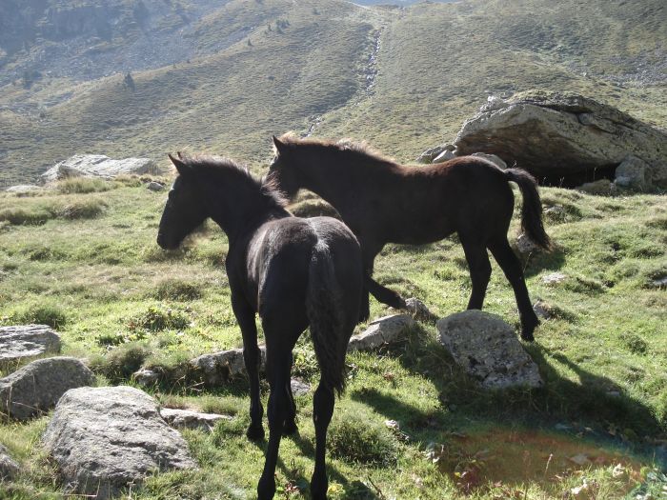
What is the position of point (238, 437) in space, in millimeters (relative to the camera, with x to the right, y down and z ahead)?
(-1030, 2039, 5781)

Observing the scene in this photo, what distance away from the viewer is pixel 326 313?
15.0ft

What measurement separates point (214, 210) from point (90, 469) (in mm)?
3617

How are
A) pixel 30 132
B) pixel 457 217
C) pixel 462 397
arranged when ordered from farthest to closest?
pixel 30 132
pixel 457 217
pixel 462 397

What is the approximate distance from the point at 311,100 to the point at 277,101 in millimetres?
5079

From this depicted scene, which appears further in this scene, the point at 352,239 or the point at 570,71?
the point at 570,71

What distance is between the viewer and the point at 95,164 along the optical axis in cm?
3509

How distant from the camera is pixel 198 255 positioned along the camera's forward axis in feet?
43.4

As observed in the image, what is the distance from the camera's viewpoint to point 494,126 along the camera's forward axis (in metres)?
17.2

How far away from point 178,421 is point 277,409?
1.66 meters

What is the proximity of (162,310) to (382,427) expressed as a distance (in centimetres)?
504

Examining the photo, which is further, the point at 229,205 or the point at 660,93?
the point at 660,93

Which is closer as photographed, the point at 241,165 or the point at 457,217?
the point at 241,165

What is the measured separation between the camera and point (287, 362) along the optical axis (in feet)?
15.5

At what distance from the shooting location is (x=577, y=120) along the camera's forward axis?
17.0 metres

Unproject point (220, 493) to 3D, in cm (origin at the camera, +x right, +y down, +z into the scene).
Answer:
(-96, 206, 450)

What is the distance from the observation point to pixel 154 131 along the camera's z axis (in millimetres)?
75688

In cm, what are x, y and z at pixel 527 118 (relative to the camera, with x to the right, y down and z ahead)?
(604, -410, 1659)

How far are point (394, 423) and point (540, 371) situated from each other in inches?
91.0

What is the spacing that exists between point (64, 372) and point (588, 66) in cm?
7425

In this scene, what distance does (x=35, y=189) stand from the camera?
23797 millimetres

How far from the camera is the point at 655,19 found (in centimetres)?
7306

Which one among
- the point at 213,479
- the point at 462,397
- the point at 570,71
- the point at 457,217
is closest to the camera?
the point at 213,479
